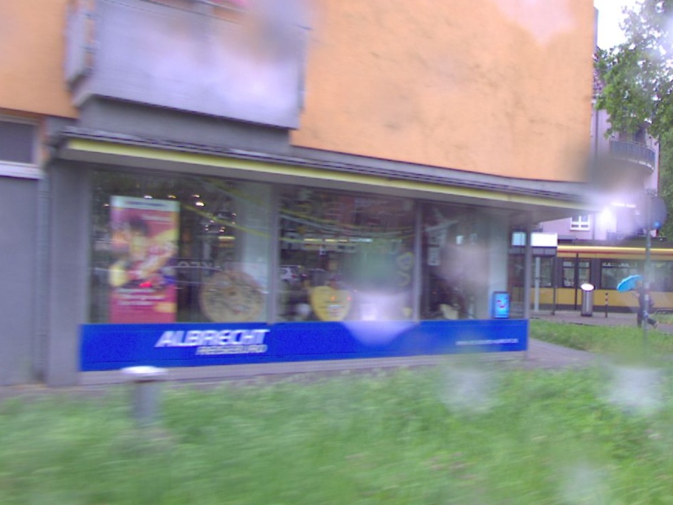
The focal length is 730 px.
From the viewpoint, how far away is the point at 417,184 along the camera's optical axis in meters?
10.5

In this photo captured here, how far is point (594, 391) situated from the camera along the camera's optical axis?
6.55 m

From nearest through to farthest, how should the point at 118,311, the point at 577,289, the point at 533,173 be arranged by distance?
the point at 118,311 < the point at 533,173 < the point at 577,289

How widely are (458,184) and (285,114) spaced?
9.33 ft

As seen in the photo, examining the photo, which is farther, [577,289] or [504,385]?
[577,289]

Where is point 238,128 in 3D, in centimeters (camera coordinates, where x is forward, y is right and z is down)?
(937, -115, -145)

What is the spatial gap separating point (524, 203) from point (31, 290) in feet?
23.9

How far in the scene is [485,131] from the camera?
1239 cm

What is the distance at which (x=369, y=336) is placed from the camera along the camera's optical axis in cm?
1102

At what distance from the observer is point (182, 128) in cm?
908

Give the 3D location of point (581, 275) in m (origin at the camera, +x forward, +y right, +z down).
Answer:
(29.61, 10.30, 0.88)

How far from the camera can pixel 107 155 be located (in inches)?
355

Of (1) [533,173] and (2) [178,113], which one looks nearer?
(2) [178,113]

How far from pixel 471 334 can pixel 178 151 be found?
5.59 meters

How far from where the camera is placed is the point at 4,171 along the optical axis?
9.07 meters

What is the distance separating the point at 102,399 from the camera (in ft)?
27.0

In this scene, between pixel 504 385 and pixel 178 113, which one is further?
pixel 178 113

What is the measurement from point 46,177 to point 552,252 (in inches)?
854

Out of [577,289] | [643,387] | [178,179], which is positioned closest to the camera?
[643,387]

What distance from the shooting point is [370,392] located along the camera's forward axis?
710cm

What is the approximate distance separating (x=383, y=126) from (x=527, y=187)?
2.44 meters

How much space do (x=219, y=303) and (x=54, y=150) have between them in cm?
267

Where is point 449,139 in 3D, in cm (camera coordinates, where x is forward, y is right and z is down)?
(1202, 186, -180)
